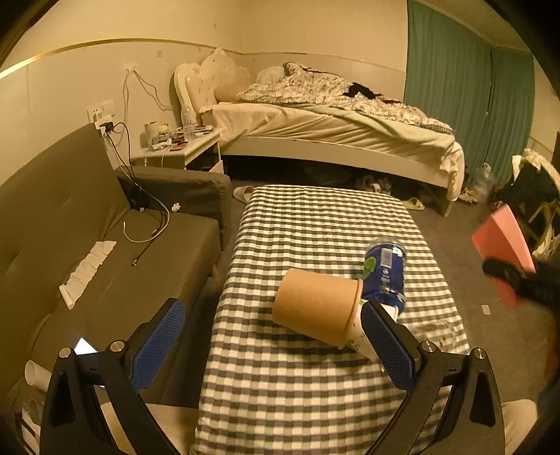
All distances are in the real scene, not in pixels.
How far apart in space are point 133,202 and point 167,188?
0.224 m

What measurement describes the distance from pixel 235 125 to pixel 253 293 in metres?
1.314

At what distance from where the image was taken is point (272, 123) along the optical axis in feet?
4.094

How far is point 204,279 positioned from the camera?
0.726 m

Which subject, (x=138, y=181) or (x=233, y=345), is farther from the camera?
(x=138, y=181)

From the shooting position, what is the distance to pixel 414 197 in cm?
147.7

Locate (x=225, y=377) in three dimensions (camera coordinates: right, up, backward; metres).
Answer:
(-0.056, -0.163, -0.213)

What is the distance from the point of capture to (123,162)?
0.852 metres

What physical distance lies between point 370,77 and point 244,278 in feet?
9.429

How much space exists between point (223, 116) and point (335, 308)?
1446 mm

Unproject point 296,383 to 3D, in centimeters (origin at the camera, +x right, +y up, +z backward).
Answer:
(2.8, -16.7, -21.0)

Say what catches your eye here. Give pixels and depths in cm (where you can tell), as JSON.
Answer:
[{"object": "brown paper cup", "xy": [315, 308], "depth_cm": 21.3}, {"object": "grey sofa", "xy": [88, 252], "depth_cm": 61.5}, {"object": "bed", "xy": [333, 130], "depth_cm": 119.8}, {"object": "pink cup", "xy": [501, 245]}]

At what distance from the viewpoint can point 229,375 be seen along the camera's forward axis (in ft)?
0.710

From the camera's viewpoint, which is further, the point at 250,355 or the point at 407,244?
the point at 407,244

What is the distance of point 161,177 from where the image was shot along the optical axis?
754 millimetres

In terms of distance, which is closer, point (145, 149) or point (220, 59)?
point (145, 149)

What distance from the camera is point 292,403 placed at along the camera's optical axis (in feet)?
0.628

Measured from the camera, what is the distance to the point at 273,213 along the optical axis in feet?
1.462
